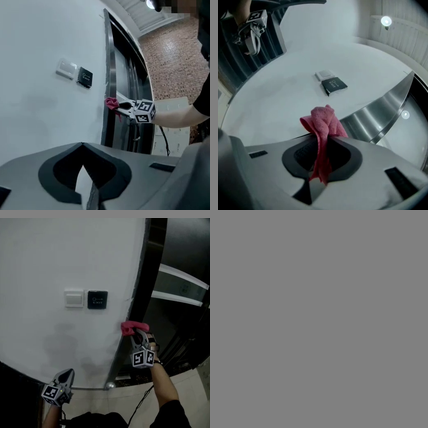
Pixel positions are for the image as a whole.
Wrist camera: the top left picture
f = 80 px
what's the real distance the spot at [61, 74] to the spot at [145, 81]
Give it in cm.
Approximately 243.6 centimetres.
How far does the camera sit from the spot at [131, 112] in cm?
36.9 centimetres from the camera.
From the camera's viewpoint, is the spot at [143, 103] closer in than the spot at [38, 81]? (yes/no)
no
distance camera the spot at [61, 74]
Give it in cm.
Around 26.0 centimetres.
